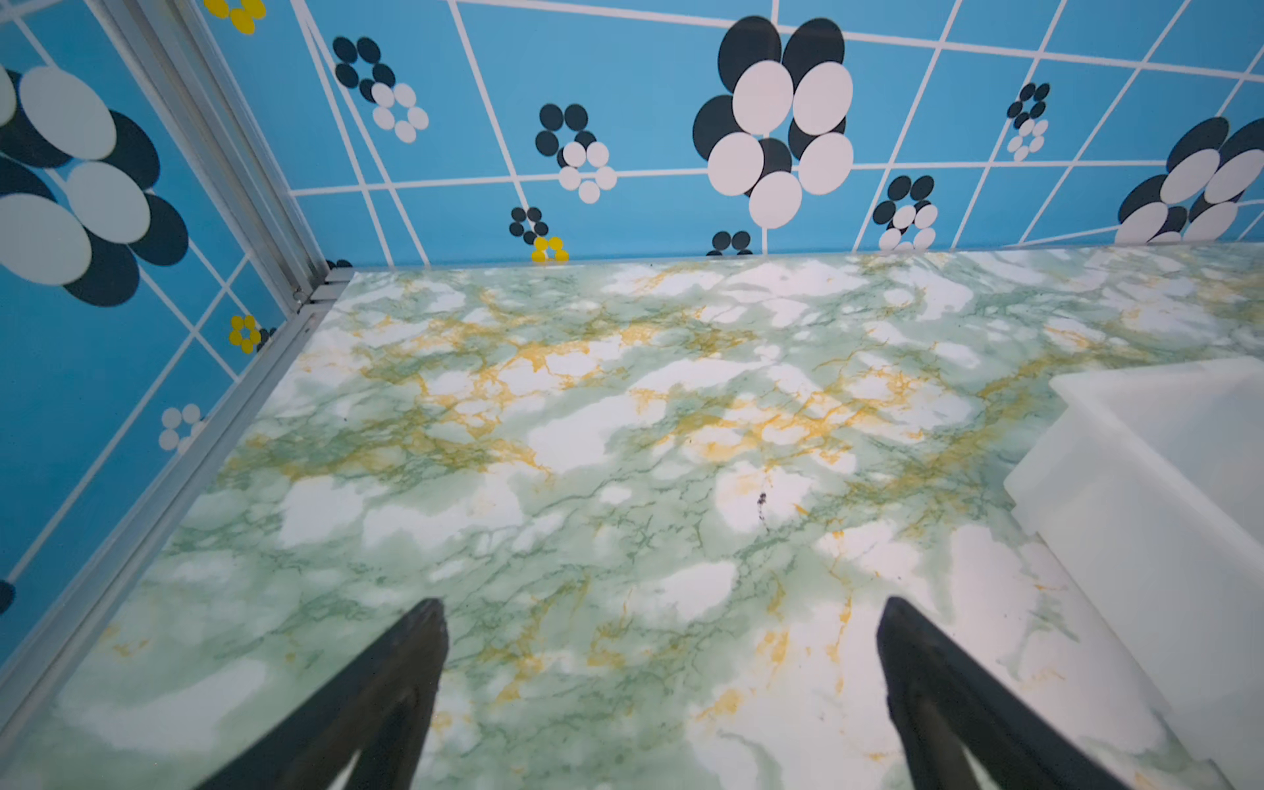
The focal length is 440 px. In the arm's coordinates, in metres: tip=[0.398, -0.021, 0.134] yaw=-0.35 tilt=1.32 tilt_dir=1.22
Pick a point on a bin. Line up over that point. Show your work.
Bin: pixel (1155, 492)
Where the gripper would land: (646, 757)
Error right in the image ≈ 0.210 m
Error up in the image ≈ 0.067 m
Image right, in the arm's axes = (cos(yaw), sin(yaw)) = (cos(-0.35), sin(-0.35)) = (0.939, -0.343)
Image up, in the arm's axes = (-sin(yaw), cos(yaw)) = (0.343, 0.939)
Move = error right · image right + error up · image up = 0.210 · (0.939, -0.343) + 0.067 · (0.343, 0.939) = (0.220, -0.009) m
Target = tip + move = (0.398, -0.021) + (0.220, -0.009) = (0.618, -0.030) m
Distance to move = √(0.220² + (-0.009)²) = 0.220 m
Already lined up (within 0.02 m)? 0.220 ≥ 0.02, so no
